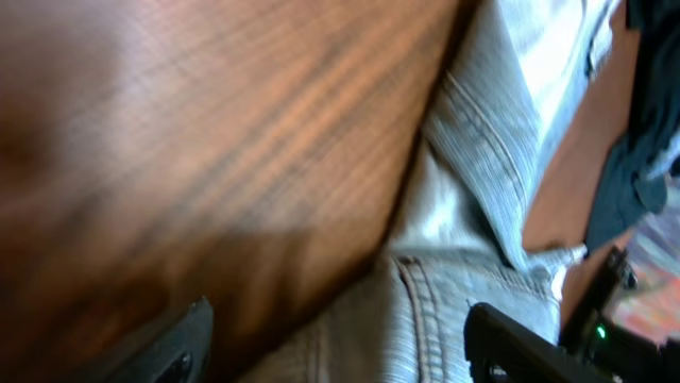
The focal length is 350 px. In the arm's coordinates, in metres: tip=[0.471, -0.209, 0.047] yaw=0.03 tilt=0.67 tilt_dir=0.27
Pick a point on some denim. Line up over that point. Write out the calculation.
Denim: at (454, 262)
Where the gripper would land: (255, 244)
Error right in the image ≈ 0.087 m
Error up in the image ≈ -0.023 m
Image right, in the arm's axes = (cos(yaw), sin(yaw)) = (cos(0.03), sin(0.03)) = (1.000, 0.030)
Image up, in the arm's axes = (-sin(yaw), cos(yaw)) = (-0.030, 1.000)
Move = error right × image right + error up × image up = 0.087 × (1.000, 0.030) + (-0.023) × (-0.030, 1.000) = (0.088, -0.020) m
New position = tip + move = (0.471, -0.209) + (0.088, -0.020) = (0.559, -0.229) m
Length of the move = √(0.088² + (-0.020)²) = 0.090 m
Lined up already (within 0.02 m)? 0.090 ≥ 0.02, so no
